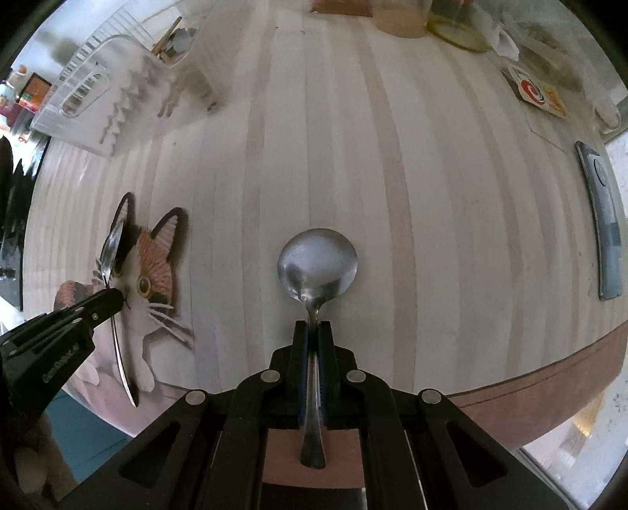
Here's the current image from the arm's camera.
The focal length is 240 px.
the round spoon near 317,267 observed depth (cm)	11.4
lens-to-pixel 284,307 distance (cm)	12.1
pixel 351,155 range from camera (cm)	12.1
